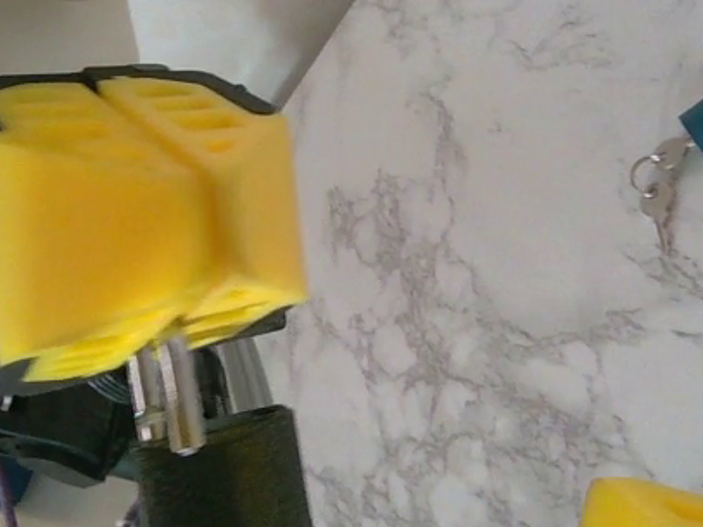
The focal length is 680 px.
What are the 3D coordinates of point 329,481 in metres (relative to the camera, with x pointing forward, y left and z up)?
(0.366, 0.013, -0.116)

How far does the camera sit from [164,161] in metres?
0.088

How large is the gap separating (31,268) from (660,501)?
8.5 centimetres

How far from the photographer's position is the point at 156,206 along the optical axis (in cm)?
8.4

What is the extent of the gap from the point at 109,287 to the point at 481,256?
0.272 metres

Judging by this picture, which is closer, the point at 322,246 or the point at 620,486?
the point at 620,486

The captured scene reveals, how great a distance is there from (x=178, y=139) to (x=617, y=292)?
0.732 ft

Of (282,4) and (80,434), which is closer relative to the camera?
(80,434)

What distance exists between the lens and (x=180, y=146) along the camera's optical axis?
93mm

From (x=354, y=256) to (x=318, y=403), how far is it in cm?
9.4

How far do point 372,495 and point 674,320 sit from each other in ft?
0.531

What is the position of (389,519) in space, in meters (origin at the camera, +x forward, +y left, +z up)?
(0.322, -0.017, -0.119)

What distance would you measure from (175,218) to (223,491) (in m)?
0.054

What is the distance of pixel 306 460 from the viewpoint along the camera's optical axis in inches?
15.28

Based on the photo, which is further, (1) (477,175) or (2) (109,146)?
(1) (477,175)

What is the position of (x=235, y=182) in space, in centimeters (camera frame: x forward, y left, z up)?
(8.8, 1.5, 1.1)

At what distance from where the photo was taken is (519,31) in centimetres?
38.9

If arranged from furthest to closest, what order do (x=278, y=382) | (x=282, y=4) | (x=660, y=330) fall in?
(x=282, y=4) → (x=278, y=382) → (x=660, y=330)

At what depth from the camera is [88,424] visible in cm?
39.6

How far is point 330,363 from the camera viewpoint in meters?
0.405

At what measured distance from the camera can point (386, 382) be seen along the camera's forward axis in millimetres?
361

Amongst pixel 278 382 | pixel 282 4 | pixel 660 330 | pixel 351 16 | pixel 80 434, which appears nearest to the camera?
pixel 660 330

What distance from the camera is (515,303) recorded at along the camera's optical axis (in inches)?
12.40
